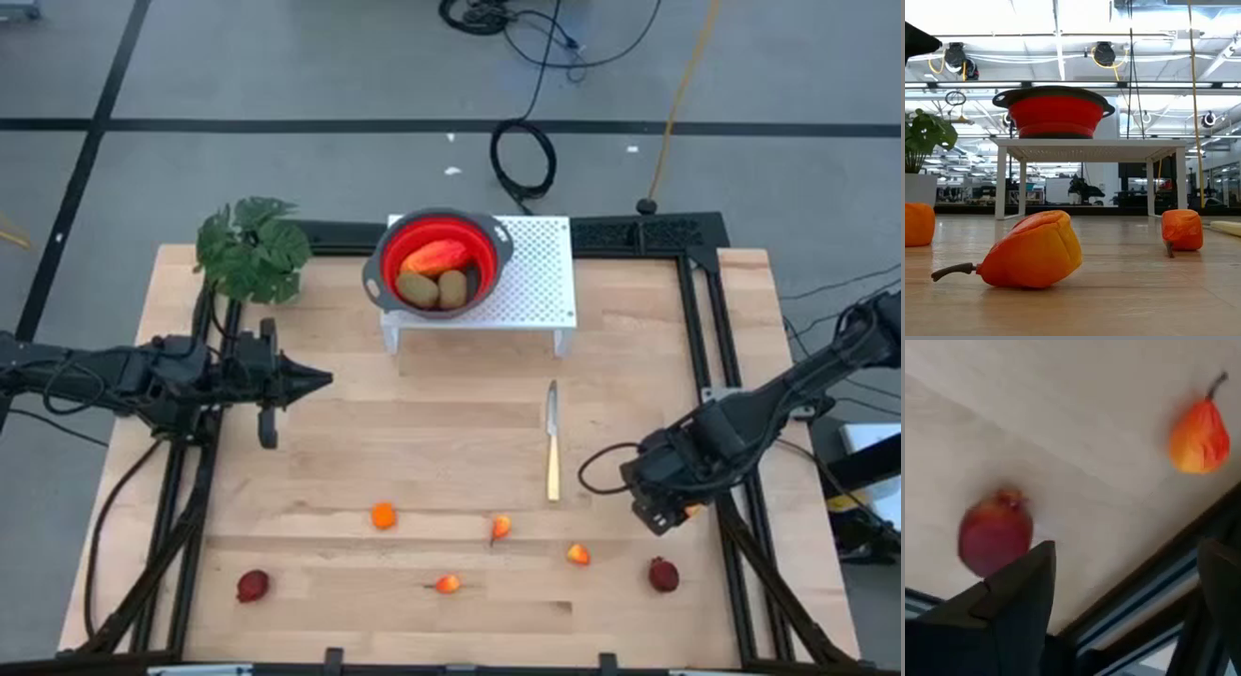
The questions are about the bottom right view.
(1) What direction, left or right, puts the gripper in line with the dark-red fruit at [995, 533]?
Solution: left
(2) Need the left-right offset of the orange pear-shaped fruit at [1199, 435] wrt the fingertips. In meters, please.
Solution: 0.038 to the right
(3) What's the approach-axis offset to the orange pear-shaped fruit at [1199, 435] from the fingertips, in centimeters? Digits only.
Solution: 5.5
